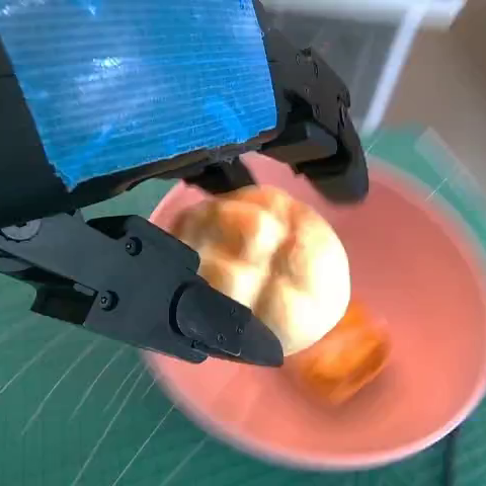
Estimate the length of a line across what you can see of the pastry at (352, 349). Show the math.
Real size ~ 6.0 cm
Opposite edges: (303, 391), (381, 325)
Size in the image = sqrt((381 - 303)**2 + (391 - 325)**2) = 102 px
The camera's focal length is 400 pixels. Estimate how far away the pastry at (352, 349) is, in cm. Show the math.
Depth = focal length * real size / size in the image = 400 * 6.0 / 102 = 23.5 cm
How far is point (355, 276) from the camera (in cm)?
28.7
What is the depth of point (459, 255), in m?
0.250
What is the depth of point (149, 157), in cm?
6.2
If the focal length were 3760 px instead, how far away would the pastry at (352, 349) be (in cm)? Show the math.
Depth = focal length * real size / size in the image = 3760 * 6.0 / 102 = 221.2 cm
